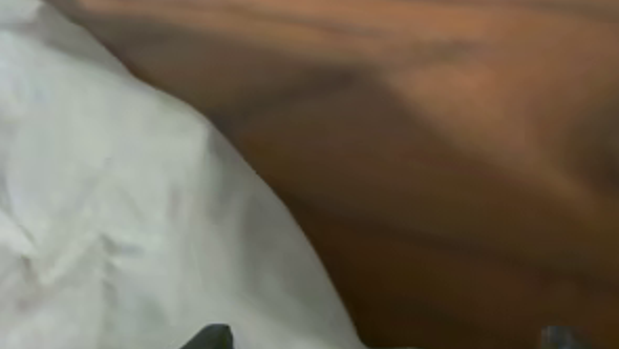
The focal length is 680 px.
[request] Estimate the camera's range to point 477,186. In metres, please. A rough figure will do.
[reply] about 0.19 m
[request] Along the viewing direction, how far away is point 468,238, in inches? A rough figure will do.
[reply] about 7 in
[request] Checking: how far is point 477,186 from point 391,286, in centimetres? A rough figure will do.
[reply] about 4 cm
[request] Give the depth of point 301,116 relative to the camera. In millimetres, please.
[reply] about 221 mm
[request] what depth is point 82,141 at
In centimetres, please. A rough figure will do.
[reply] about 25 cm
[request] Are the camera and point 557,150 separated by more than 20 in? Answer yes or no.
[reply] no
